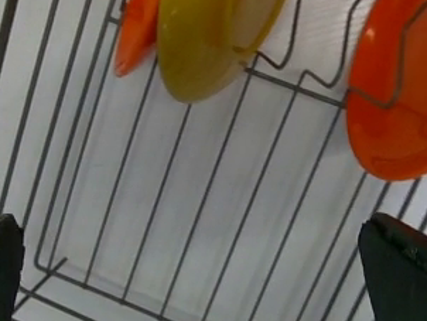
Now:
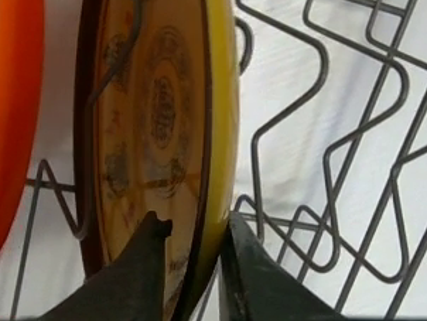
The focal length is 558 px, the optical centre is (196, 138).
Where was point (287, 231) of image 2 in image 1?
hidden
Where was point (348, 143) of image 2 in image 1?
out of view
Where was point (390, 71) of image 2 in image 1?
out of view
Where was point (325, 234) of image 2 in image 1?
hidden
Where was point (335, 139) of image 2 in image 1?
out of view
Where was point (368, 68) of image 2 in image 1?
out of view
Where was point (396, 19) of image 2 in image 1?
out of view
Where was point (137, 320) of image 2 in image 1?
on the gripper
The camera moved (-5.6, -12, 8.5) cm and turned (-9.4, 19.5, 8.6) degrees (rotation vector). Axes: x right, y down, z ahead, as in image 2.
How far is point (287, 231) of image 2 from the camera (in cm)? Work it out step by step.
In image 1: hidden, so can't triangulate
Depth ≈ 28.9 cm
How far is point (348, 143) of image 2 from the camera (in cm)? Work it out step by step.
In image 1: out of view, so can't triangulate
Depth ≈ 28.0 cm
